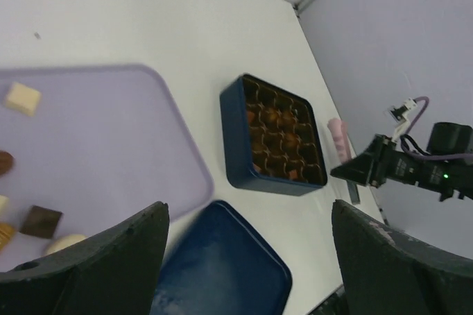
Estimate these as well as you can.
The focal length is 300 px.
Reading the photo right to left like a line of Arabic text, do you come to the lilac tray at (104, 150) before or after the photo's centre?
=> after
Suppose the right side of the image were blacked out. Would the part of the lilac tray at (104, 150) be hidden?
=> no
